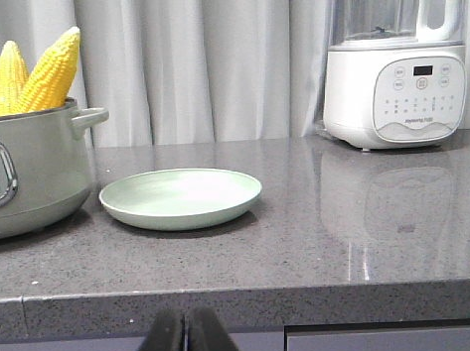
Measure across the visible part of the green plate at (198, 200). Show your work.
Physical size ≈ 18.6 cm
Edges: (99, 200), (256, 200)
Size in pixels = 256 - 99 = 157 px
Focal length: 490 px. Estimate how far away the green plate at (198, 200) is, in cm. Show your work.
Distance from the camera = focal length × physical size / size in pixels = 490 × 18.6 / 157 = 58.1 cm
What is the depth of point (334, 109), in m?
0.880
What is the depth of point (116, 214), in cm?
54.5
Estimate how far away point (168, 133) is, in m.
1.033
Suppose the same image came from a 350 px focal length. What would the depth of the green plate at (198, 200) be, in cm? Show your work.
Distance from the camera = focal length × physical size / size in pixels = 350 × 18.6 / 157 = 41.5 cm
